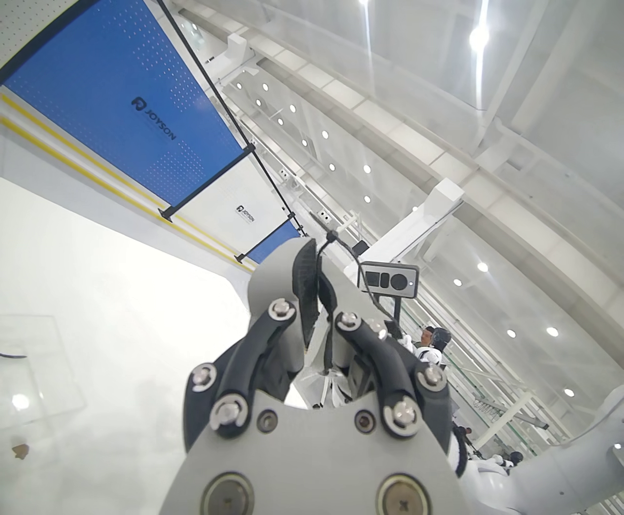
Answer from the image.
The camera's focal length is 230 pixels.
Measure how far the surface at column 496, row 299 and the surface at column 509, row 138 are from each other. (in feet) No need to be exact. Reply in plain English. Answer: Looks like 10 ft.
Is the surface at column 509, row 138 out past 5 ft from the camera? Answer: yes
Looking at this photo, would you say the surface at column 178, row 198 is nearer to the camera than the surface at column 559, row 406? Answer: yes
Depth comparison between the surface at column 239, row 212 and the surface at column 304, row 118: which is farther? Reply in plain English. Answer: I think the surface at column 304, row 118.
Is the surface at column 496, row 299 or the surface at column 216, row 173 the nearer one? Reply in plain English. Answer: The surface at column 216, row 173 is nearer.
How far is the surface at column 239, row 212 away from the surface at column 559, row 406 (feet)? No need to be exact. Reply in plain English. Answer: Close to 22 ft.
